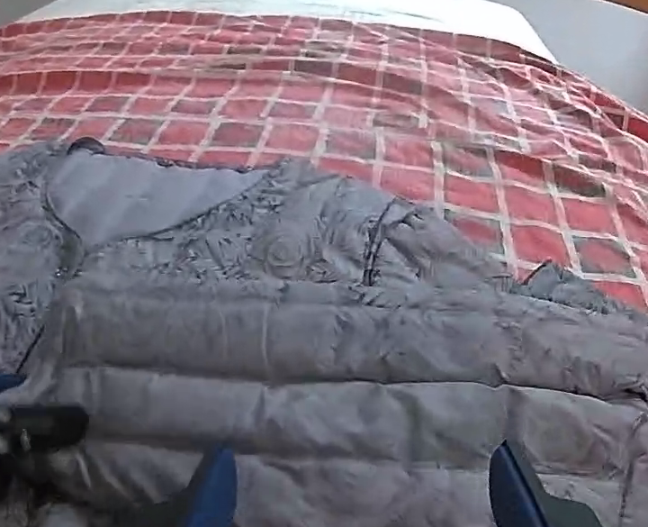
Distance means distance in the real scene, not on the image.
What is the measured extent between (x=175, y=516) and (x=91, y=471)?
11.3 cm

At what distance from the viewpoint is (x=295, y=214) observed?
1.094ft

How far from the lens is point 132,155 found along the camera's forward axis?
420 millimetres

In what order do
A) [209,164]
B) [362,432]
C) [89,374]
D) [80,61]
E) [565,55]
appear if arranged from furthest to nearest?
[565,55], [80,61], [209,164], [89,374], [362,432]

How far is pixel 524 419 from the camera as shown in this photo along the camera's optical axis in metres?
0.175

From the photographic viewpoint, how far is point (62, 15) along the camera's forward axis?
86.1cm

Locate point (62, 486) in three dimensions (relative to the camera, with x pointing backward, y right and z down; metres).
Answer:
(-0.179, -0.100, 0.082)

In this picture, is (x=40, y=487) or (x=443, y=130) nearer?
(x=40, y=487)

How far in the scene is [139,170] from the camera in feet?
1.288

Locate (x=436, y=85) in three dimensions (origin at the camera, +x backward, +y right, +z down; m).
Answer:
(-0.564, 0.118, -0.193)

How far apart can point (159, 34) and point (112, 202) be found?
0.451m

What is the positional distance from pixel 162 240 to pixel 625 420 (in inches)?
10.31

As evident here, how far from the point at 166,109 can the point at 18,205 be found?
19.5cm

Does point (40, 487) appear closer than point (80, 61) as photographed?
Yes

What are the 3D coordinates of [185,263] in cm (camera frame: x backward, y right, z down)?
(-29.9, -7.6, -0.1)

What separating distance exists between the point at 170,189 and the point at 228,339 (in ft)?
0.626

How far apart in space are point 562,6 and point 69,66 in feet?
5.469

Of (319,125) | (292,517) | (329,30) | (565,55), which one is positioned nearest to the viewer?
(292,517)

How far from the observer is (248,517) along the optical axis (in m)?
0.157

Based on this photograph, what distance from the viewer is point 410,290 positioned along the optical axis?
23.4 centimetres

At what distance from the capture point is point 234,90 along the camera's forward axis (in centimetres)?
53.2

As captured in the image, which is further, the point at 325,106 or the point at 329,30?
the point at 329,30

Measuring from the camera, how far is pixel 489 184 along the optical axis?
406mm
